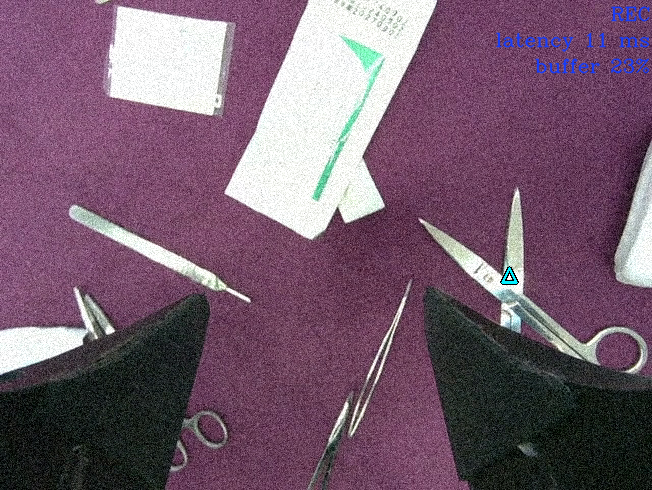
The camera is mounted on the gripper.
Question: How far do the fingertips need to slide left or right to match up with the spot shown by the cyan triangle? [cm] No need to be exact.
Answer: 10cm to the right, more or less.

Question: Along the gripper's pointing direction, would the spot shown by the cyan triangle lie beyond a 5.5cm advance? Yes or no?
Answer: No

